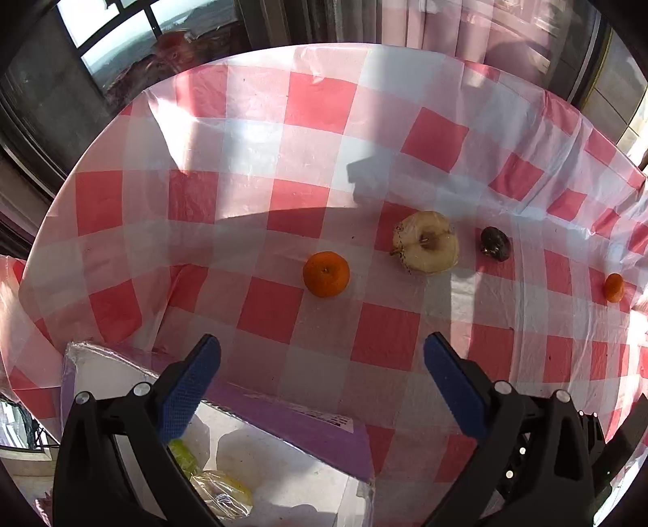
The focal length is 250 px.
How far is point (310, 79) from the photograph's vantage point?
0.532 ft

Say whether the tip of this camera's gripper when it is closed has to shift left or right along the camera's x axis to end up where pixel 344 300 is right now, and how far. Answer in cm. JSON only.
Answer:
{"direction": "right", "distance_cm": 2.1}

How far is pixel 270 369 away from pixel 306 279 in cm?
9.1

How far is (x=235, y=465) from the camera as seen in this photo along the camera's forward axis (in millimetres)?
179

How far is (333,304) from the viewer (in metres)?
0.233

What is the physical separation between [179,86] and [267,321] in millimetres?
248

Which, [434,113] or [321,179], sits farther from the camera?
[321,179]

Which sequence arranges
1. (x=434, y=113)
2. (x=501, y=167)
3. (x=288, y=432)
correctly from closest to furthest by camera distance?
1. (x=288, y=432)
2. (x=434, y=113)
3. (x=501, y=167)

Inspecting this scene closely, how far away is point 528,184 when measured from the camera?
0.200 meters

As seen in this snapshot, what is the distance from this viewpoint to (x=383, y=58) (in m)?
0.136

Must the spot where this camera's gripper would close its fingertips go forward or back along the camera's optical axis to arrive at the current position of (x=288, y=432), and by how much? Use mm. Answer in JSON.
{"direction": "back", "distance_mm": 33}

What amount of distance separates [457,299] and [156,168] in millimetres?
334

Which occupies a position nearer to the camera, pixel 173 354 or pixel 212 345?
pixel 212 345

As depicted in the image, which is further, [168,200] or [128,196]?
[168,200]

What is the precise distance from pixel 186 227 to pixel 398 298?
0.232 m

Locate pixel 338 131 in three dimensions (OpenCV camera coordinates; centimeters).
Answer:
(1.4, -12.4, 20.5)

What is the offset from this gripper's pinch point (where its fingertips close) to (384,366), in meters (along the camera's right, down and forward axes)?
(0.055, 0.054, 0.077)

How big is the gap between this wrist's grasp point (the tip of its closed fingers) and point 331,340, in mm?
97

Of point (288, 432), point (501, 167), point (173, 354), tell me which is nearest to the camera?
point (288, 432)

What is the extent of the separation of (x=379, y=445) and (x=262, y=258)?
0.219 metres

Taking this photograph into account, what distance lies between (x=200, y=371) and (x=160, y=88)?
25.4 centimetres

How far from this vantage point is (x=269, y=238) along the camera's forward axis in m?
0.259

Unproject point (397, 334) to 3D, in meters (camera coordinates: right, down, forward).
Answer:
(0.068, 0.062, 0.217)

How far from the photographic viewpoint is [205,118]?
189 millimetres

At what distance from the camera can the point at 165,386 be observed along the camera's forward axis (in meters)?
0.067

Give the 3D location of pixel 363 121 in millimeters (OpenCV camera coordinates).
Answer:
(36, -129, 193)

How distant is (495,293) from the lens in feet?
0.716
